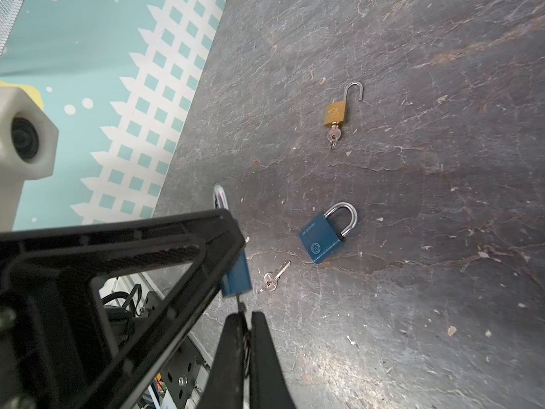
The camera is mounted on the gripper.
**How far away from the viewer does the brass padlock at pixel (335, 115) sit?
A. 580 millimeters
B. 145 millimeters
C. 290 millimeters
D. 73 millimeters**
C. 290 millimeters

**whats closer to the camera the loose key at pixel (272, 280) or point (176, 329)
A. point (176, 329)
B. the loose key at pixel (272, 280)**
A. point (176, 329)

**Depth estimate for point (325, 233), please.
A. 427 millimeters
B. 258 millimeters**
B. 258 millimeters

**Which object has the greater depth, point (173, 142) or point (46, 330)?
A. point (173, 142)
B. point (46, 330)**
A. point (173, 142)

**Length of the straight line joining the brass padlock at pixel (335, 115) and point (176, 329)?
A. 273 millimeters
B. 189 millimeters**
A. 273 millimeters

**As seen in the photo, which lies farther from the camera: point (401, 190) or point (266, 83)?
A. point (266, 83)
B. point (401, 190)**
A. point (266, 83)

